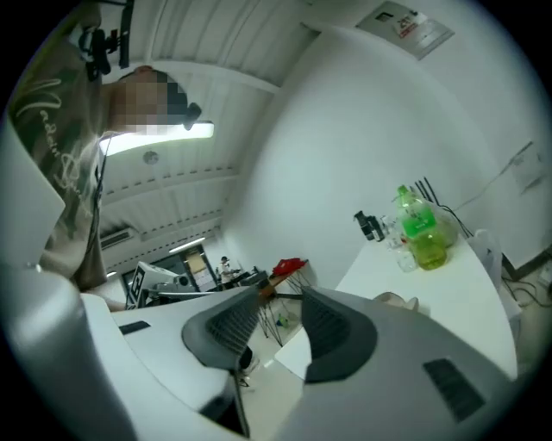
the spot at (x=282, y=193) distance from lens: 1775 mm
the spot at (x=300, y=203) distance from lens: 1597 mm
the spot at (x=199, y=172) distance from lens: 2076 mm
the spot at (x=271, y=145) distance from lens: 1624 mm
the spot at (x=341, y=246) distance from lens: 1366 mm
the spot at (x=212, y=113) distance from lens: 1252 mm
